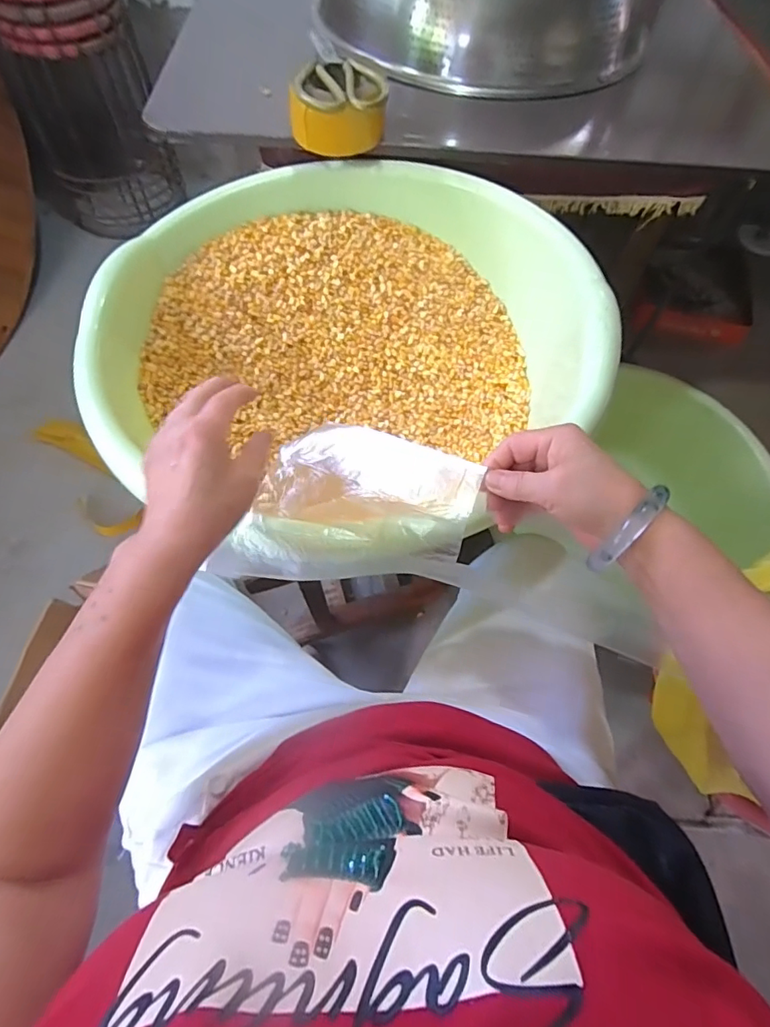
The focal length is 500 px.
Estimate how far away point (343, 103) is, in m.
0.594
